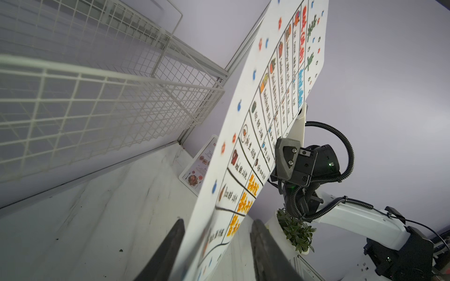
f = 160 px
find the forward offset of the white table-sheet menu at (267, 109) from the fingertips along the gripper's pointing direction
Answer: Measured along the approach axis, the fingertips are short of the white table-sheet menu at (267, 109) by 6.9 cm.
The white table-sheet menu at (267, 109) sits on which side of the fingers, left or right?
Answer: To bring the tool in line with the white table-sheet menu at (267, 109), nudge it right.
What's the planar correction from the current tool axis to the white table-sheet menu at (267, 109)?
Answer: The alignment correction needed for the white table-sheet menu at (267, 109) in the gripper frame is 4.0 cm to the right and 4.7 cm up.
